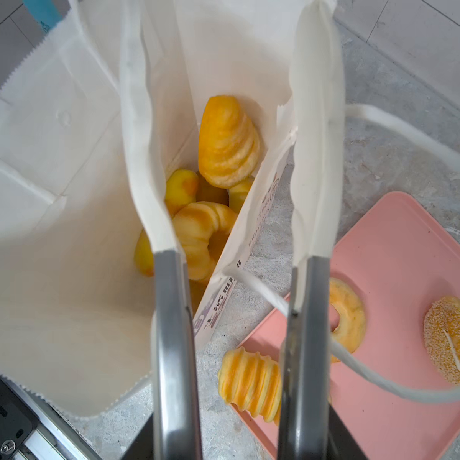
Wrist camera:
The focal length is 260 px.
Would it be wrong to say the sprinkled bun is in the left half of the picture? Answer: Yes.
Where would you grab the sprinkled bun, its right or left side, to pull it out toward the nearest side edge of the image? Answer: Right.
